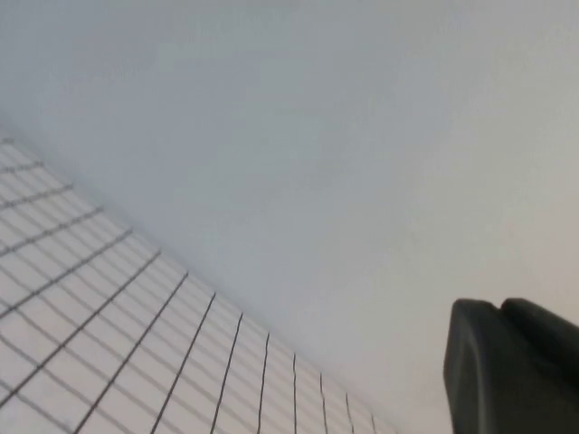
what depth is the pale wall seen at [317, 136] at
Give it in centimetres.
Answer:
67.5 cm
camera to pixel [362, 118] distance pls
Give it in centimetres.
Answer:
66.7 cm
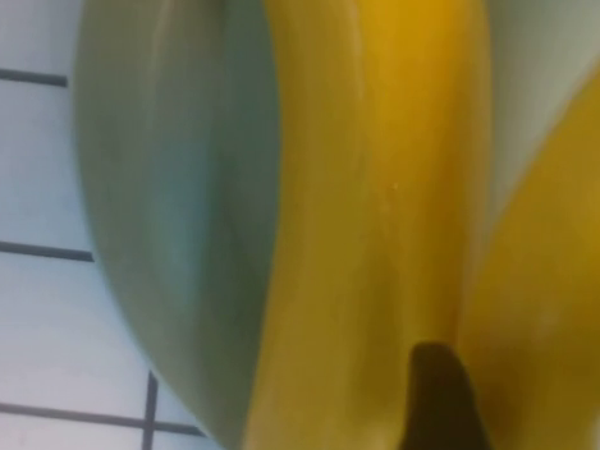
what depth is pixel [15, 248] at
Give it in centimetres.
Answer:
17.9 cm
camera to pixel [197, 310] distance pls
Give it in centimetres.
Answer:
17.4 cm
